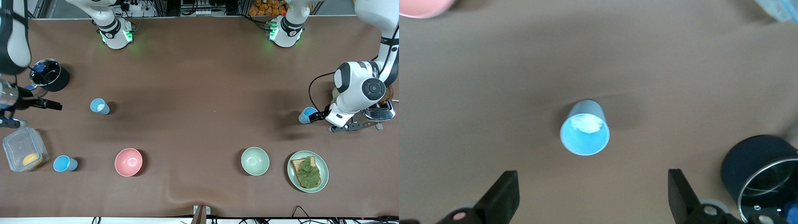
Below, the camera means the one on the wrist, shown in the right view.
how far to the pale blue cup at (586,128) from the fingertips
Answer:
Approx. 30.6 centimeters
